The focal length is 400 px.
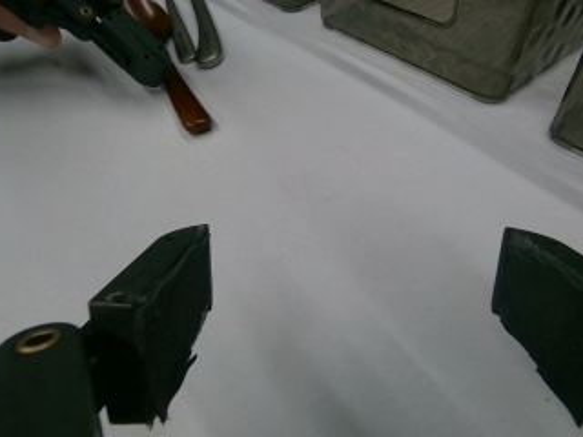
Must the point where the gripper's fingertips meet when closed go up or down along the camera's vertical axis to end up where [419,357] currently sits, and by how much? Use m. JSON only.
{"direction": "down", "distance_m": 0.040}

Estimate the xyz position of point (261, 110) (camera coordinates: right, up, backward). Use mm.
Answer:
(-17, 62, -228)

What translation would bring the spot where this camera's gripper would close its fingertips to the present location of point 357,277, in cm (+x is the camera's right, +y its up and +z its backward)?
(1.1, -1.6, -3.9)

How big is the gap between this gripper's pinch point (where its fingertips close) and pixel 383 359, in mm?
47

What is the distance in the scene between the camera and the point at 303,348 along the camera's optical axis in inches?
5.38

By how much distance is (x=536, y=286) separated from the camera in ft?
0.262

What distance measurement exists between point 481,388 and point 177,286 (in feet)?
0.331

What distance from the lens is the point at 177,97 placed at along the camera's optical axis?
9.33 inches

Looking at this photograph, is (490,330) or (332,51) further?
(332,51)

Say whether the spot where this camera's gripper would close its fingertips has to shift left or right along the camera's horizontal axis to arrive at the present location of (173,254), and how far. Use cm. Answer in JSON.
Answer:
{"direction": "left", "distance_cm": 3.8}

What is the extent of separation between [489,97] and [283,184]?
120 mm

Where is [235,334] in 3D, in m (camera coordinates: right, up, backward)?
(-0.020, -0.042, -0.144)

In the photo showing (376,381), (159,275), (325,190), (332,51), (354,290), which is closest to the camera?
(159,275)

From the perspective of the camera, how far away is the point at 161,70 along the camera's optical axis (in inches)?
9.39

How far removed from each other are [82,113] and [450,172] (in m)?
0.220

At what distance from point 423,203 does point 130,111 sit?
182 mm

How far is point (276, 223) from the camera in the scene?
174 mm

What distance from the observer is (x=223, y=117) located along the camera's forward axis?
0.228 meters

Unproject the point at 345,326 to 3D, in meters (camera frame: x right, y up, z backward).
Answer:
(0.019, -0.038, -0.139)

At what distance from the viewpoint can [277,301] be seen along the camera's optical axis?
149 millimetres

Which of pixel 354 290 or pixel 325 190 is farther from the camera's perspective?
pixel 325 190

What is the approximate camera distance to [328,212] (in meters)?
0.173

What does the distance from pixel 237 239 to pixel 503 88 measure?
155 millimetres

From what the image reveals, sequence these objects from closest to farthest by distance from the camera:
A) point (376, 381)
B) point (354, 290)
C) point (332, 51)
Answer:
point (376, 381) < point (354, 290) < point (332, 51)

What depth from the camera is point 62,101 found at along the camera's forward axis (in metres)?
0.265

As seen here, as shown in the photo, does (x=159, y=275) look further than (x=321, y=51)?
No

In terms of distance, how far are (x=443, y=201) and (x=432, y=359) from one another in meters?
0.070
